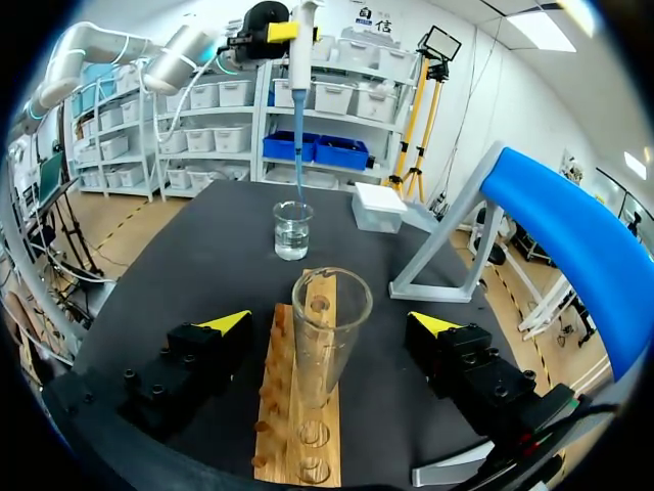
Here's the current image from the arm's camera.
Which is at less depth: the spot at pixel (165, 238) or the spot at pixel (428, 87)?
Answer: the spot at pixel (165, 238)
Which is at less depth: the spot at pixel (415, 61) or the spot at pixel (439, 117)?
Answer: the spot at pixel (415, 61)
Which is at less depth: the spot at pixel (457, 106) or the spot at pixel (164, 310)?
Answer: the spot at pixel (164, 310)
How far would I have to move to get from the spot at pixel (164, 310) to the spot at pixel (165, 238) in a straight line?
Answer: 0.19 m
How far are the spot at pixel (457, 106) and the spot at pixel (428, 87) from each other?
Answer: 0.41 m
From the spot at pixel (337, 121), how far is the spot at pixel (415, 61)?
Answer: 1.00 m
